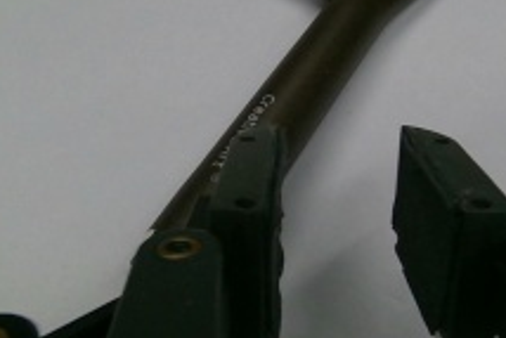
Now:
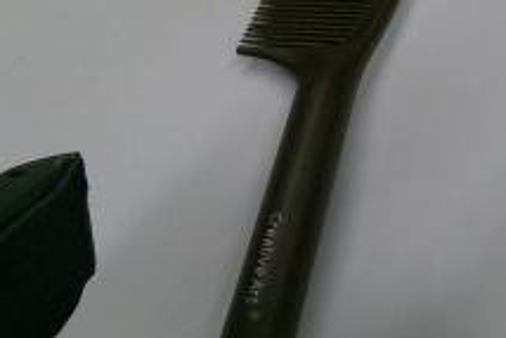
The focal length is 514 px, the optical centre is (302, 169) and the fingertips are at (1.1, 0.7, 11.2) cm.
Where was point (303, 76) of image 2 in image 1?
[334, 0]
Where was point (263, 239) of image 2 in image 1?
[250, 115]
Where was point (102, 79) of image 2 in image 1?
out of view
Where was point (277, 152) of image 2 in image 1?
[289, 52]
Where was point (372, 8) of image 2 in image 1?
out of view
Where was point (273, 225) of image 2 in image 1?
[263, 104]
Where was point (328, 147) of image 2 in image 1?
[342, 58]
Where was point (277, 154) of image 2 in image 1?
[288, 53]
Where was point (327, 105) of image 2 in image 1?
[351, 22]
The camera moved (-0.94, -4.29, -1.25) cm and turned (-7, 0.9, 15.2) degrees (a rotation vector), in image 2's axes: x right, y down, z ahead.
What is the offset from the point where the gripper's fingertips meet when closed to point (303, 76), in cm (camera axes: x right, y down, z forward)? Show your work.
In image 1: (334, 0)
Lens distortion: small
Corrected for the turn = (334, 0) rotated by (7, -0.9, -15.2) degrees = (271, -74)
Disparity in y = -74 − 76 = -150 px
Pixels from centre = -74 − 169 = -243 px
Depth = (focal length × move down − pixels from centre × move ahead) / disparity = (514 × (-4.29) − (-243) × (-1.25)) / (-150) = (-2205.06 − 303.75) / (-150) = -2508.81 / (-150) = 16.7 cm
Right of the camera = (x − centre x) × depth / focal length = (303 − 302) × 16.7 / 514 = 0.0 cm
Down from the camera = (y − centre y) × depth / focal length = (76 − 169) × 16.7 / 514 = -3.0 cm
From the fingertips = (right, down, depth) − fingertips = (0.0, -3.0, 16.7) − (1.1, 0.7, 11.2) = (-1.1, -3.7, 5.5) cm
Would closing now pinch that exact spot? no
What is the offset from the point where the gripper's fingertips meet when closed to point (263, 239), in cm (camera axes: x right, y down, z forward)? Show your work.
In image 1: (250, 115)
Lens distortion: small
Corrected for the turn = (250, 115) rotated by (7, -0.9, -15.2) degrees = (220, 68)
Disparity in y = 68 − 239 = -171 px
Pixels from centre = 68 − 169 = -101 px
Depth = (focal length × move down − pixels from centre × move ahead) / disparity = (514 × (-4.29) − (-101) × (-1.25)) / (-171) = (-2205.06 − 126.25) / (-171) = -2331.31 / (-171) = 13.6 cm
Right of the camera = (x − centre x) × depth / focal length = (263 − 302) × 13.6 / 514 = -1.0 cm
Down from the camera = (y − centre y) × depth / focal length = (239 − 169) × 13.6 / 514 = 1.9 cm
From the fingertips = (right, down, depth) − fingertips = (-1.0, 1.9, 13.6) − (1.1, 0.7, 11.2) = (-2.1, 1.2, 2.4) cm
Would closing now pinch that exact spot? no
